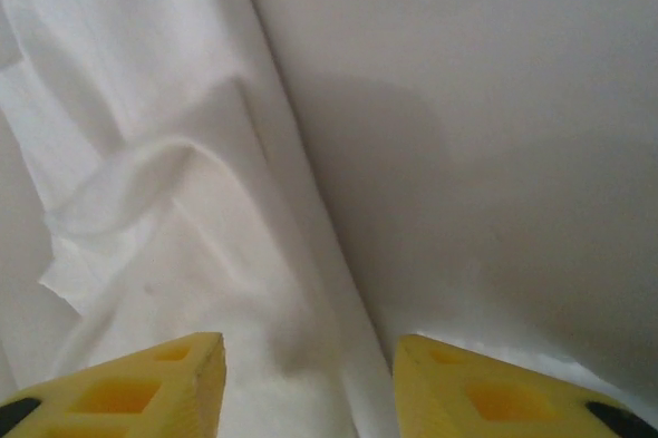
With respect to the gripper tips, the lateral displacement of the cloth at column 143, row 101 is 66 mm left.
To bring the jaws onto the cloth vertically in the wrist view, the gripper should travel 28 mm up.
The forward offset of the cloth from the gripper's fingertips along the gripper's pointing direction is 102 mm.
